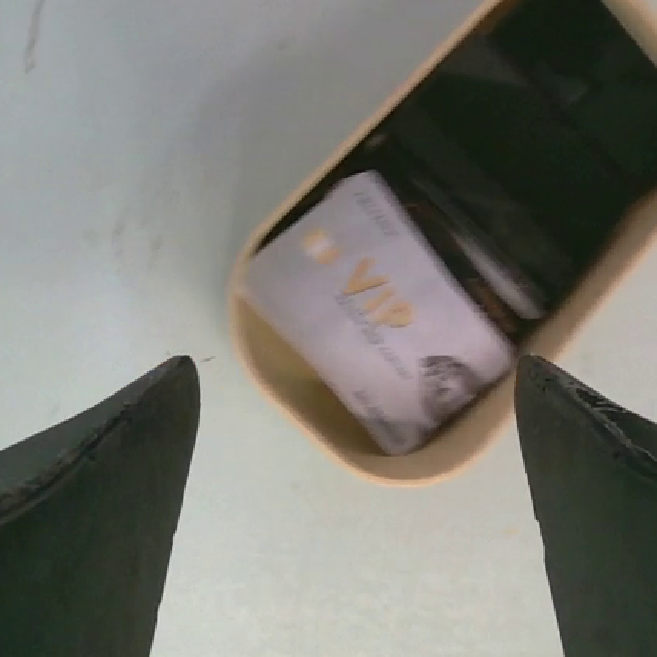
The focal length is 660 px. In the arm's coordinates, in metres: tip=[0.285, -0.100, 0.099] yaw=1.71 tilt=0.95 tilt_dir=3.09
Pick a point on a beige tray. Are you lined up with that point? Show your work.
Beige tray: pixel (491, 415)
Where the gripper would land if lowered vertically: (298, 352)
Offset right in the image ≈ 0.063 m
Offset up in the image ≈ -0.021 m
Image right, in the arm's axes = (cos(yaw), sin(yaw)) = (cos(1.71), sin(1.71)) = (-0.139, 0.990)
Image up, in the arm's axes = (-sin(yaw), cos(yaw)) = (-0.990, -0.139)
Move = offset right × image right + offset up × image up = 0.063 × (-0.139, 0.990) + (-0.021) × (-0.990, -0.139) = (0.012, 0.065) m
Target = tip + move = (0.285, -0.100) + (0.012, 0.065) = (0.297, -0.035) m
Distance to move = √(0.012² + 0.065²) = 0.066 m
Lined up (within 0.02 m)? 0.066 ≥ 0.02, so no
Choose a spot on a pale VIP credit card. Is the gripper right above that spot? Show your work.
Pale VIP credit card: pixel (352, 289)
Where the gripper would land if lowered vertically: (298, 352)
Offset right in the image ≈ 0.017 m
Offset up in the image ≈ 0.021 m
Image right, in the arm's axes = (cos(yaw), sin(yaw)) = (cos(1.71), sin(1.71)) = (-0.139, 0.990)
Image up, in the arm's axes = (-sin(yaw), cos(yaw)) = (-0.990, -0.139)
Move = offset right × image right + offset up × image up = 0.017 × (-0.139, 0.990) + 0.021 × (-0.990, -0.139) = (-0.023, 0.014) m
Target = tip + move = (0.285, -0.100) + (-0.023, 0.014) = (0.262, -0.086) m
Distance to move = √((-0.023)² + 0.014²) = 0.027 m
Lined up (within 0.02 m)? 0.027 ≥ 0.02, so no
